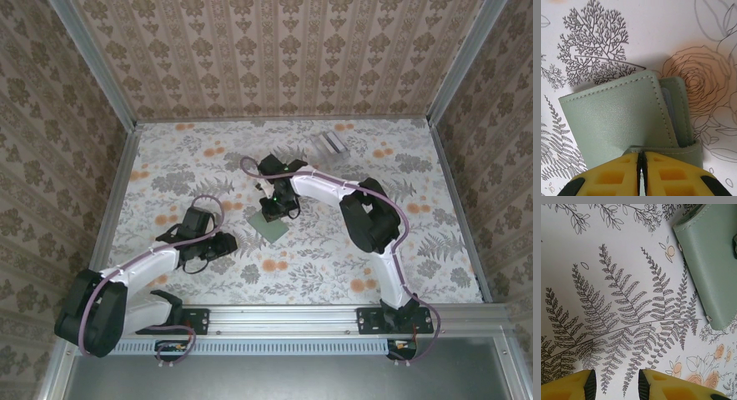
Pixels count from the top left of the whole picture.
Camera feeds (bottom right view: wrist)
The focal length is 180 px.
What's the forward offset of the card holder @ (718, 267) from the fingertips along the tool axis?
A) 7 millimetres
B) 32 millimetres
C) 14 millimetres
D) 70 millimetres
D) 70 millimetres
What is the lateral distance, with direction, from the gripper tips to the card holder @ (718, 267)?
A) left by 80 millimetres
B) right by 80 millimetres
B) right by 80 millimetres
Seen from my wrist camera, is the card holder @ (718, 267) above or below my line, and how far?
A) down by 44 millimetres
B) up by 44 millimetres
B) up by 44 millimetres
